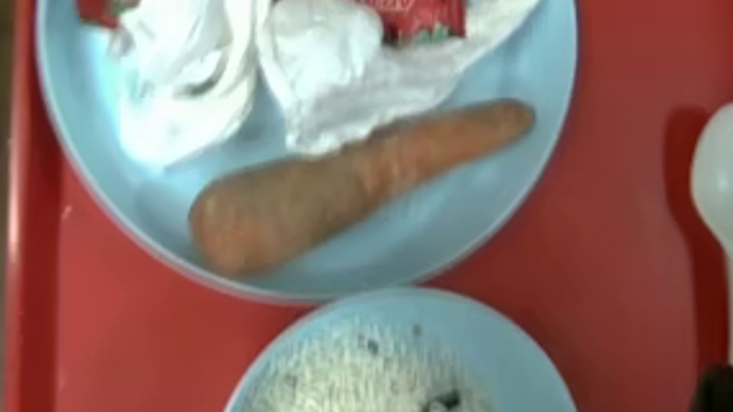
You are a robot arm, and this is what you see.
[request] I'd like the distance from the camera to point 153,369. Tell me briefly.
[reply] 0.293 m or so.
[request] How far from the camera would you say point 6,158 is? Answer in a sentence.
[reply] It's about 0.278 m away.
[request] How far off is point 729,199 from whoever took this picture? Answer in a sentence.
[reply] It's 0.326 m away.
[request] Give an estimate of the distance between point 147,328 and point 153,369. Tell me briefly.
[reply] Around 0.014 m.
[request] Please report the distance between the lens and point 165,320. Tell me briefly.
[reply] Maybe 0.292 m.
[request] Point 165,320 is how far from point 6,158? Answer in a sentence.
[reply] It's about 0.079 m.
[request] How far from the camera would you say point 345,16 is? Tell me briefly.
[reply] About 0.272 m.
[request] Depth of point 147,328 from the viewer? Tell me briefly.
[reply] Depth: 0.291 m.
